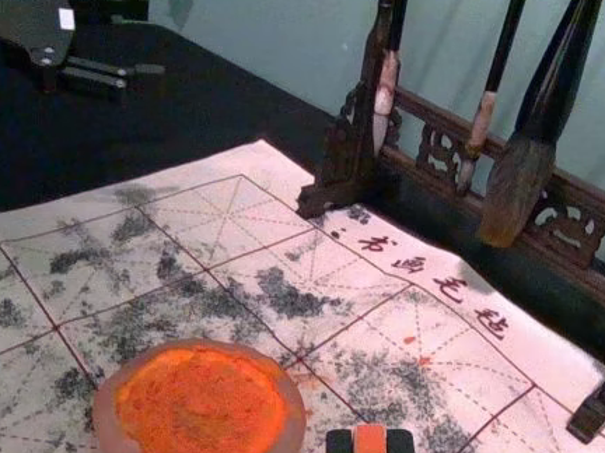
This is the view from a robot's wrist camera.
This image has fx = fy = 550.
closest to cam between point <217, 234> and point <193, 143>? -> Point <217, 234>
What depth does the camera see the dish at <199, 427> at? -> 25.4 cm
Using depth, how far is point <560, 431> from the dish at <199, 427>? -> 18.9 cm
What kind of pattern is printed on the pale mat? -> It has a grid of dark lined squares with dashed guide lines crossing inside them.
Is point <209, 274> out past 69 cm from the camera? Reply YES or NO. -> NO
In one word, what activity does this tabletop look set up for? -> Calligraphy
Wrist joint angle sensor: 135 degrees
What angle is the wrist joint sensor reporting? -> 135 degrees
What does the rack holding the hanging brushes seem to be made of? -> It seems to be made of dark carved wood.
